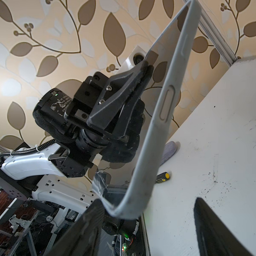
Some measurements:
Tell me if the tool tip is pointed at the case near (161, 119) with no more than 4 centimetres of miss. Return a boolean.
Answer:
false
